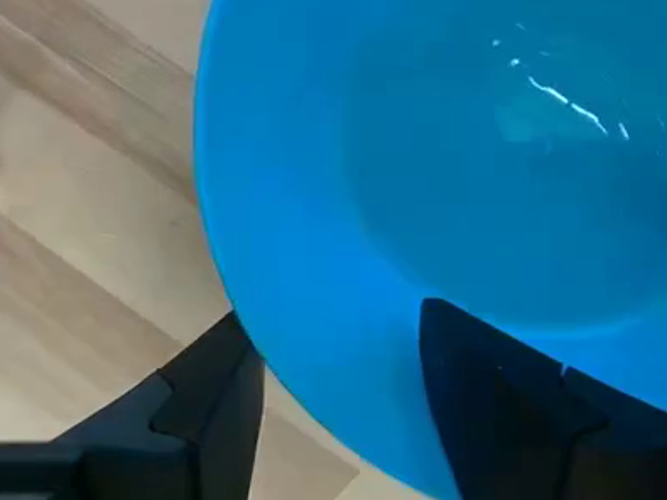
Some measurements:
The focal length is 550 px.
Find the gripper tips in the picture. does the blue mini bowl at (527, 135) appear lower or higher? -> Higher
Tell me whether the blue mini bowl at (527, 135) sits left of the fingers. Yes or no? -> No
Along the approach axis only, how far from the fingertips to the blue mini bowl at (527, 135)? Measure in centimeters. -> 2.1 centimeters
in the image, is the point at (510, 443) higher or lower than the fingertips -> Lower
